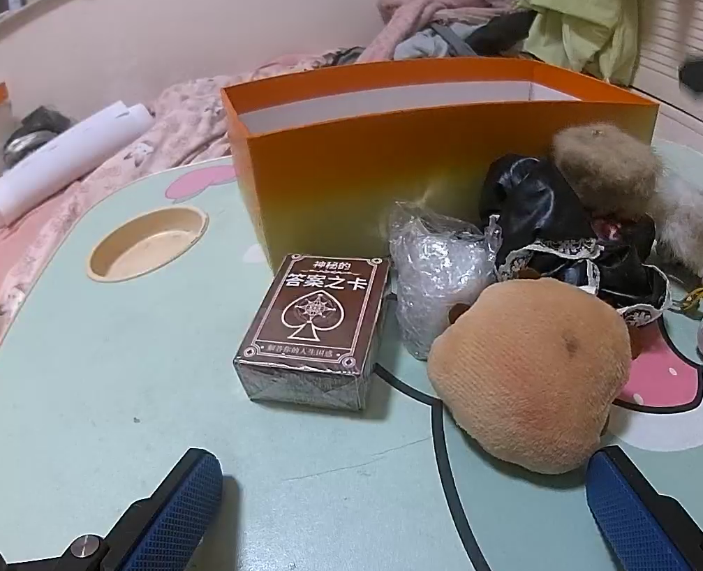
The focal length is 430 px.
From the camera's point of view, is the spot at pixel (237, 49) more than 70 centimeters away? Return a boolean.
true

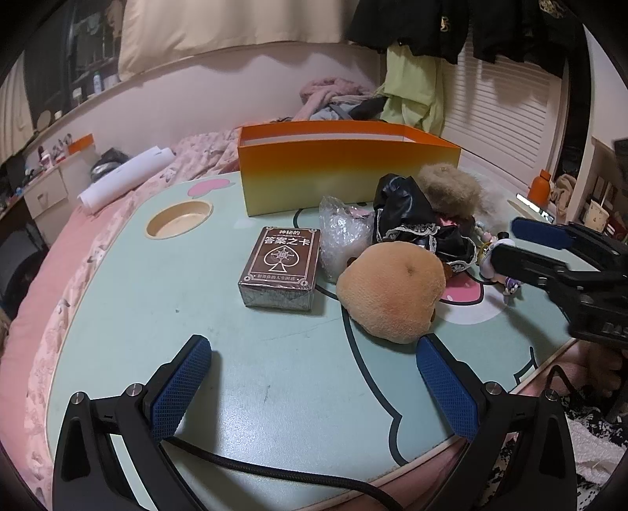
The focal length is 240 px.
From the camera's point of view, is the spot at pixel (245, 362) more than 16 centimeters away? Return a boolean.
false

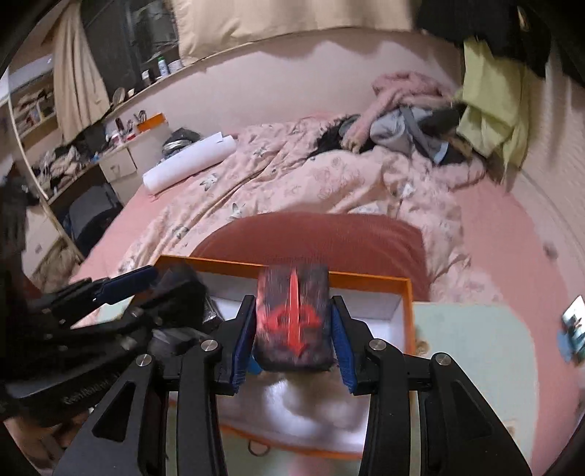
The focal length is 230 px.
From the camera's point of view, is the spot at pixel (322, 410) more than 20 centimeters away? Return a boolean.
false

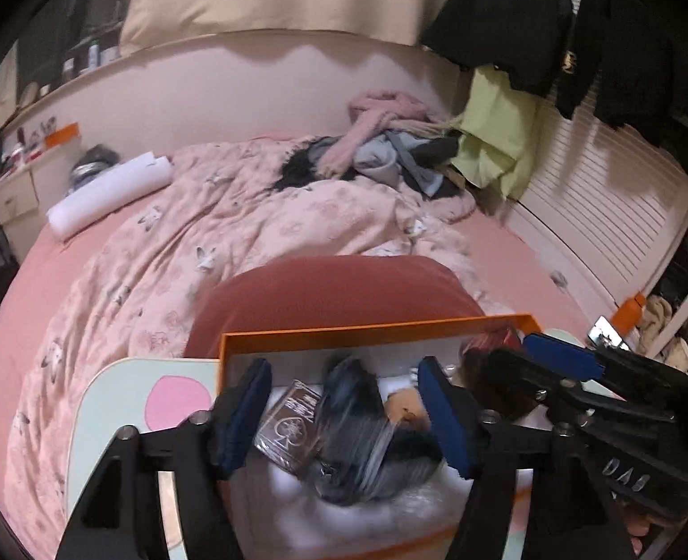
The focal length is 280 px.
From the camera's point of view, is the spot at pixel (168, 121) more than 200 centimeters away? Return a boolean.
false

